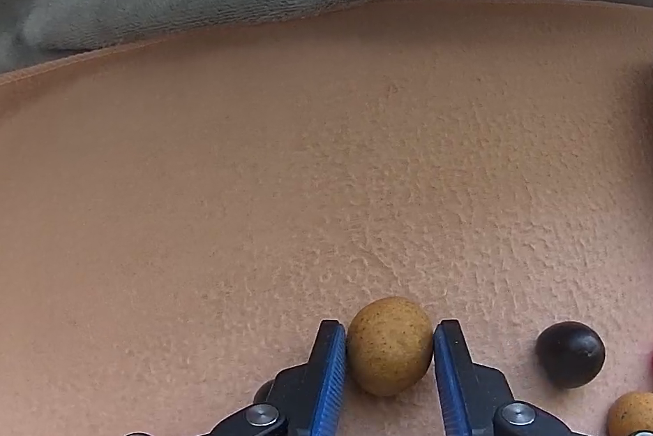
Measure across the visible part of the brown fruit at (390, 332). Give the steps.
True size ≈ 3.0 cm
Edge pixels: (390, 296), (390, 397)
Apparent size = 397 - 296 = 101 px
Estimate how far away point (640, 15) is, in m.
0.23
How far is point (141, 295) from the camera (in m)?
0.13
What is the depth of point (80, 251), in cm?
12.6
